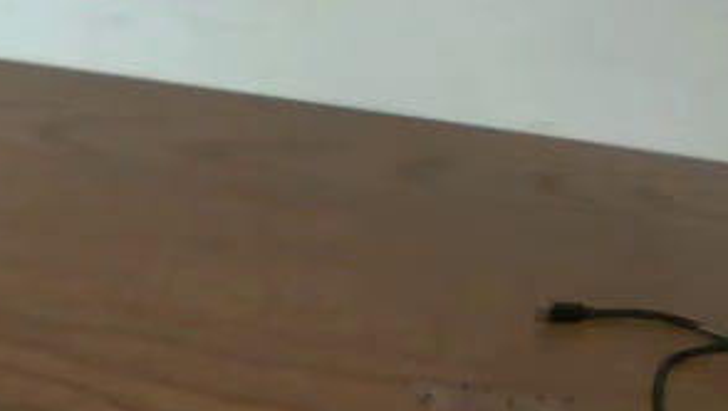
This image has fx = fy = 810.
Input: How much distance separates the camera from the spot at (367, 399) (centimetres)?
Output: Estimated at 35 cm.
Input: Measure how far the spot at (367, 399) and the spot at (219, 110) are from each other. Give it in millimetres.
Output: approx 305 mm
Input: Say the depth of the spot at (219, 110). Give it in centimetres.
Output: I'd estimate 59 cm.
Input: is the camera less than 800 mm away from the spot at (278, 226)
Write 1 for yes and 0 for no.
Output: 1
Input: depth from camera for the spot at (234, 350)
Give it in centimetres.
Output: That's 36 cm.
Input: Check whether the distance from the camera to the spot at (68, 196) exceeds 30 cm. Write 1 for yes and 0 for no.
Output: 1
